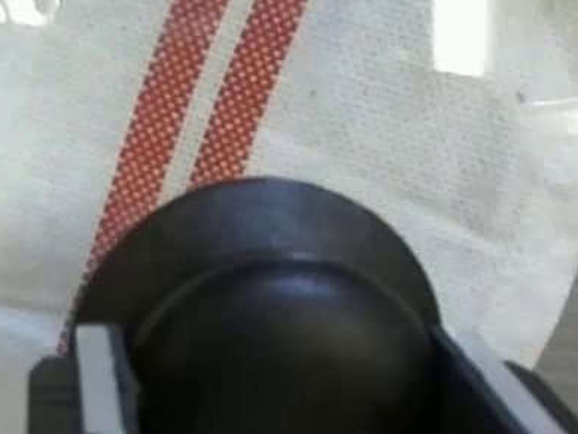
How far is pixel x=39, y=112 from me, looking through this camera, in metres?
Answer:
Approximately 0.213 m.
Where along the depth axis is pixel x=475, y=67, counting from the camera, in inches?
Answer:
I'd estimate 8.9 in.
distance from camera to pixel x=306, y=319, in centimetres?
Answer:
Close to 15.3 cm.
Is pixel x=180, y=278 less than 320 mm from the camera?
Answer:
Yes.
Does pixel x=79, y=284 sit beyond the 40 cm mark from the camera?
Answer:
No.
